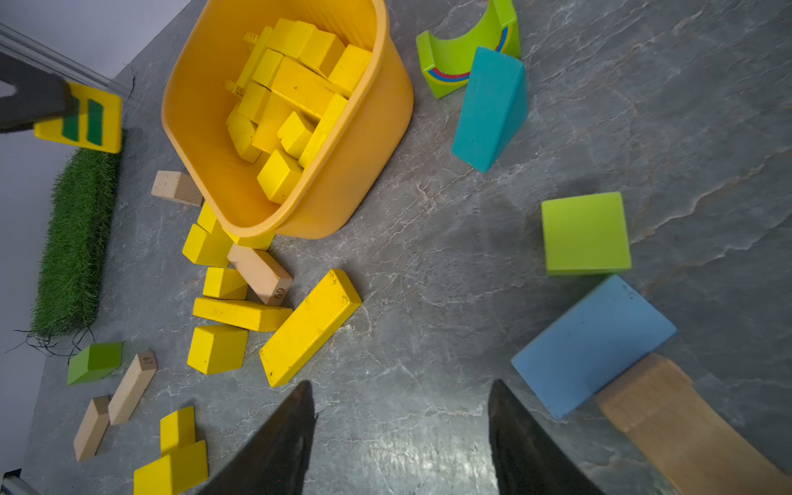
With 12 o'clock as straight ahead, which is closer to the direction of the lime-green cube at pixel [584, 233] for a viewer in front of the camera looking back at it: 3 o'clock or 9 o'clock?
9 o'clock

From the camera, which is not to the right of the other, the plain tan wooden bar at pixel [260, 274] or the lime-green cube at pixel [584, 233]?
the plain tan wooden bar

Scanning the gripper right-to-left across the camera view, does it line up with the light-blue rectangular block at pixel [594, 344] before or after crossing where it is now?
before

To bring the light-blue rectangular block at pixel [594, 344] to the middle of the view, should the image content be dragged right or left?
left

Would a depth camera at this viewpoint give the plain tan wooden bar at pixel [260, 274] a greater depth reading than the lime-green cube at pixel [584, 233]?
yes

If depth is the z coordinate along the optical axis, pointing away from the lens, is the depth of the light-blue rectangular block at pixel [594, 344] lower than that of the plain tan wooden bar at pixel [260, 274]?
yes

